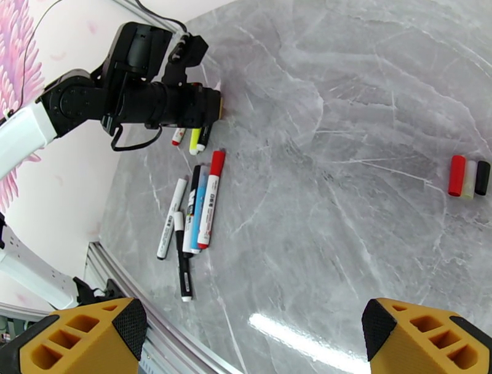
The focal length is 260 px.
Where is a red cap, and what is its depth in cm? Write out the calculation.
Pixel: (219, 155)
Opposite edges: (215, 175), (220, 151)
Size in pixels = sqrt((220 - 215)**2 + (175 - 151)**2) = 25 px
Actual size ~ 3.7 cm
Depth = focal length * actual size / size in pixels = 260 * 3.7 / 25 = 38.5 cm
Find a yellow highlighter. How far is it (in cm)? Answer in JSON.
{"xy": [192, 152], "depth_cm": 43.6}
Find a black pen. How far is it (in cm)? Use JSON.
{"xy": [185, 279], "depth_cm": 36.5}
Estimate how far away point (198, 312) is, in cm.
34.9
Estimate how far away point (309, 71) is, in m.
0.339
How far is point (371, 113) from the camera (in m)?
0.271
